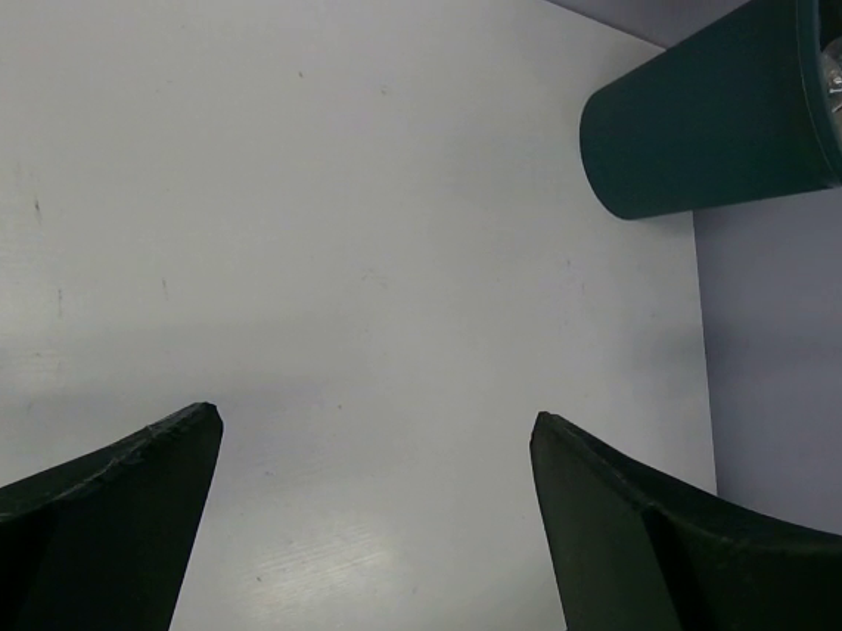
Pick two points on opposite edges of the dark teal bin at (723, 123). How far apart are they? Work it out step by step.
Actual size ≈ 24.3 cm
Opposite edges: (582, 117), (825, 94)
Size in pixels = sqrt((825 - 582)^2 + (117 - 94)^2) = 244 px
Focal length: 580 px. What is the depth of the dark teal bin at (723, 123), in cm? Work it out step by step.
Depth = focal length * actual size / size in pixels = 580 * 24.3 / 244 = 57.8 cm
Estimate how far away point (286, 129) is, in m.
0.447
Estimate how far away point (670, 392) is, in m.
0.755
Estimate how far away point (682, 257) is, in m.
0.788
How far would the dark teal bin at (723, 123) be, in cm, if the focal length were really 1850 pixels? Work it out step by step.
Depth = focal length * actual size / size in pixels = 1850 * 24.3 / 244 = 184.2 cm
